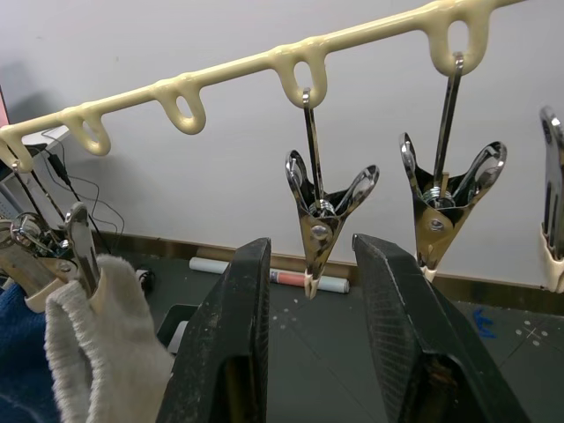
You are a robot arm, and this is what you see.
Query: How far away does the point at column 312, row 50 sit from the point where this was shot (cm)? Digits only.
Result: 14.2
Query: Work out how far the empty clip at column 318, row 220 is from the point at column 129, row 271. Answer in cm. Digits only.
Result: 11.4
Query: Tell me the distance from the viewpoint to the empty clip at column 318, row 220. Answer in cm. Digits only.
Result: 16.7
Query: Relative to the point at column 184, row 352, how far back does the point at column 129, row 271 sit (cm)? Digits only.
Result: 13.3
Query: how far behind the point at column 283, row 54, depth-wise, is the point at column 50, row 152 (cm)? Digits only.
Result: 76.0
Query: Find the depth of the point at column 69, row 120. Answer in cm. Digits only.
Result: 16.2
